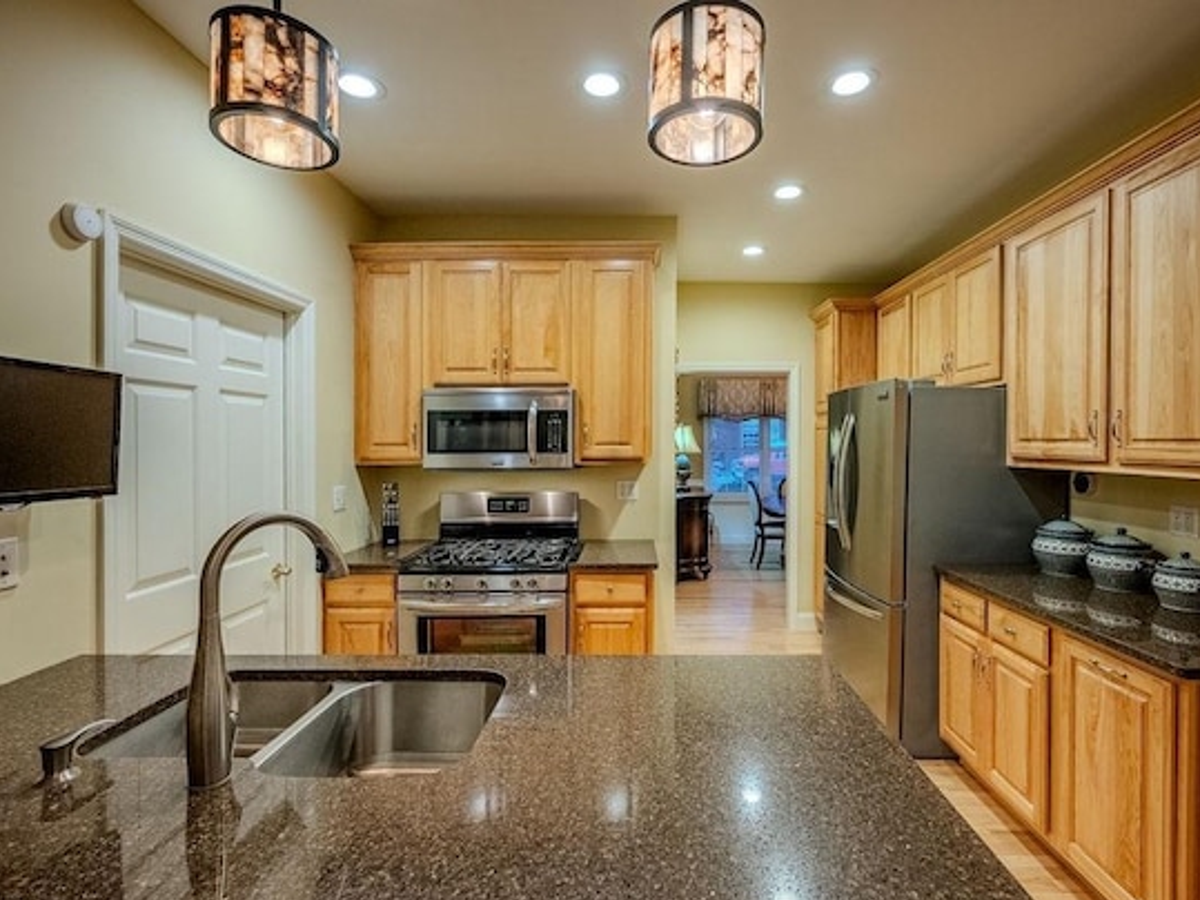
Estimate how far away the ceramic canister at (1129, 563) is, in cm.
244.3
